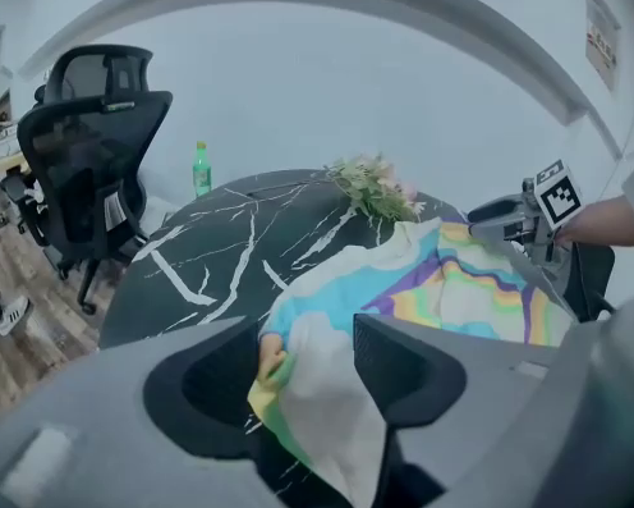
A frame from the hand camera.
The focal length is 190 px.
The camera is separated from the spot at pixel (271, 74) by 57.1 cm.
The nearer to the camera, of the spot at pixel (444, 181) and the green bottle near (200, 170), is the green bottle near (200, 170).
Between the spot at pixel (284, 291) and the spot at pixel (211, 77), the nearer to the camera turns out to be the spot at pixel (284, 291).
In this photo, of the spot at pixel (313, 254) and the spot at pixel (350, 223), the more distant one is the spot at pixel (350, 223).
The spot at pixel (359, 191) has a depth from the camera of 31.3 cm.
